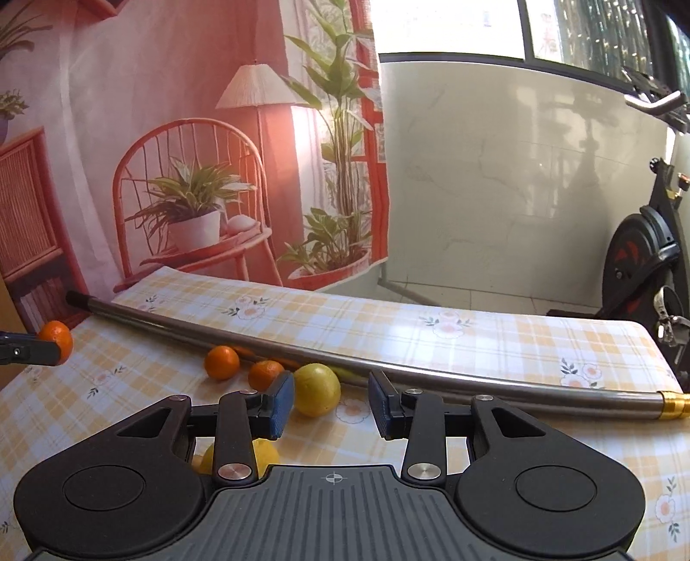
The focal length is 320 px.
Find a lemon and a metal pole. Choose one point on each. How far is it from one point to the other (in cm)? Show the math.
Lemon: at (317, 384), depth ≈ 26.3 cm
Metal pole: at (535, 398), depth ≈ 23.5 cm
Offset across the image ≈ 19.3 cm
Depth offset = 26.3 - 23.5 = 2.8 cm
Total distance = sqrt(offset across the image^2 + depth offset^2) = sqrt(19.3^2 + 2.8^2) = 19.5 cm
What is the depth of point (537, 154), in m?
0.958
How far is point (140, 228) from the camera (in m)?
0.653
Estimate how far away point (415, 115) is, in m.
1.057
